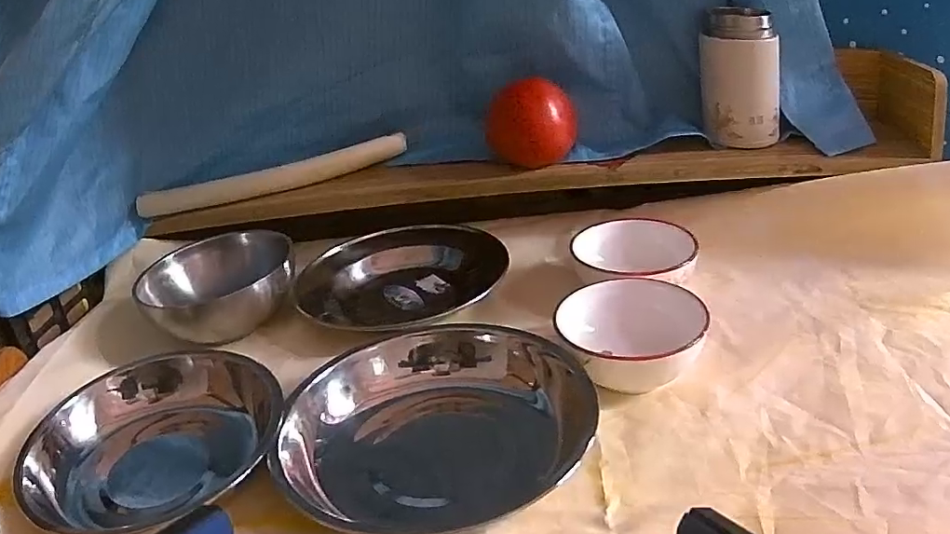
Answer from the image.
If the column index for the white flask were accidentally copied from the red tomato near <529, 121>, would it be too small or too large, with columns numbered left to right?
too small

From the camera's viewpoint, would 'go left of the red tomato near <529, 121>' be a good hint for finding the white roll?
yes

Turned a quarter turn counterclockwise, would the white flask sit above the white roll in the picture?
yes

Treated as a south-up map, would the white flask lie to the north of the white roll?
no

